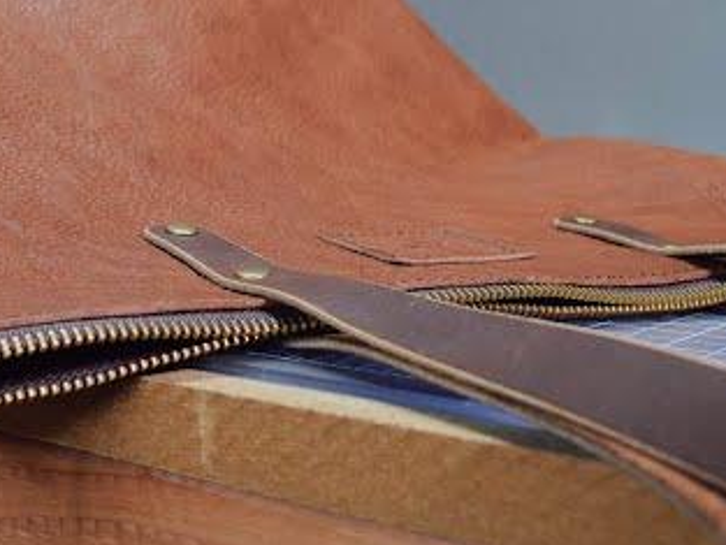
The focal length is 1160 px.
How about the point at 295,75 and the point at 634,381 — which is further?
the point at 295,75

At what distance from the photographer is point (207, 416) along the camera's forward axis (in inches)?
13.2

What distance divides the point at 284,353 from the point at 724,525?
0.16 metres

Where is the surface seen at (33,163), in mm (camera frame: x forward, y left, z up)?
(456, 133, 44)

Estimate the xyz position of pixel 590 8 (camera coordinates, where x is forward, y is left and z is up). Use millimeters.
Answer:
(2342, -451, 528)

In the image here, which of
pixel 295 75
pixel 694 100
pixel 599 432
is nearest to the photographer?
pixel 599 432

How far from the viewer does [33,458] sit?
37cm

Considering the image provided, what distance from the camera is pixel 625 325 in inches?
17.9

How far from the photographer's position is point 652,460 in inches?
10.8

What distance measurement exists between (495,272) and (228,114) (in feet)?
0.61

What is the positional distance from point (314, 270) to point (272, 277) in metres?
0.04

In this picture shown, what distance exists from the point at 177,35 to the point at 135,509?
294 millimetres

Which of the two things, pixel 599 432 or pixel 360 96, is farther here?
pixel 360 96

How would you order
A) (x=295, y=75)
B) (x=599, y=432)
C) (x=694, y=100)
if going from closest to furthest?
(x=599, y=432) < (x=295, y=75) < (x=694, y=100)

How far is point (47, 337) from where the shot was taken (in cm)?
33

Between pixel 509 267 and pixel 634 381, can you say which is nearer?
pixel 634 381

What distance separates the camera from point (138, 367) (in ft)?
1.13

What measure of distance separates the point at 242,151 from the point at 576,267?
0.57 ft

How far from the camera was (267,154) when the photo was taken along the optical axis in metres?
0.56

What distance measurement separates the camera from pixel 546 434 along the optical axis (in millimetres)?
295

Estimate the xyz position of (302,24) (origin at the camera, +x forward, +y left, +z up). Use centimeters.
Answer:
(67, 3, 14)

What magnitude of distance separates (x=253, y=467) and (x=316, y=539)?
1.0 inches

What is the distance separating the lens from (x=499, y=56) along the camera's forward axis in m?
2.47
